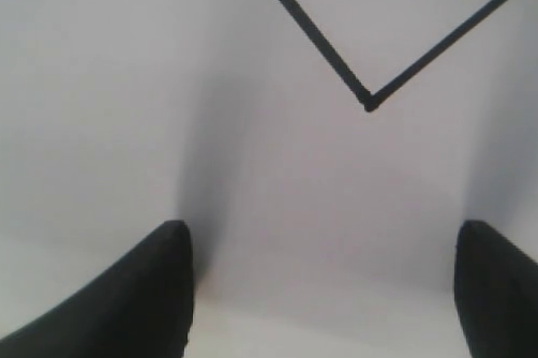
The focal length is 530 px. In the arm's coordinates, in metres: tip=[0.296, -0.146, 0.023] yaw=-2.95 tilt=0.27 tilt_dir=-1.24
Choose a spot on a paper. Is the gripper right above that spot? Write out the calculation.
Paper: pixel (105, 46)
Where the gripper would land: (324, 242)
Gap right in the image ≈ -0.054 m
Gap up in the image ≈ 0.048 m
Image right, in the arm's axes = (cos(yaw), sin(yaw)) = (cos(-2.95), sin(-2.95)) = (-0.982, -0.190)
Image up, in the arm's axes = (-sin(yaw), cos(yaw)) = (0.190, -0.982)
Move = gap right × image right + gap up × image up = -0.054 × (-0.982, -0.190) + 0.048 × (0.190, -0.982) = (0.062, -0.037) m
Goal = tip + move = (0.296, -0.146) + (0.062, -0.037) = (0.358, -0.183) m
Length of the move = √(0.062² + (-0.037)²) = 0.072 m
Lined up (within 0.02 m)? 0.072 ≥ 0.02, so no
